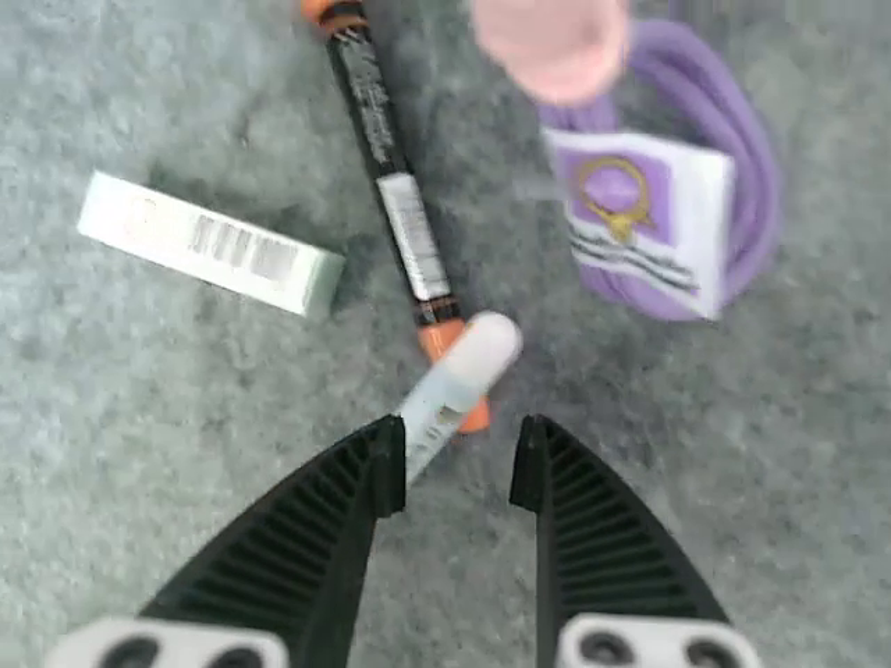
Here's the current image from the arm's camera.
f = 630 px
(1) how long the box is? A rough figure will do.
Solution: 0.06 m.
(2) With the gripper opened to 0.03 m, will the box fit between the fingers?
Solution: Yes.
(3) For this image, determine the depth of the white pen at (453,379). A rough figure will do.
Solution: 0.13 m.
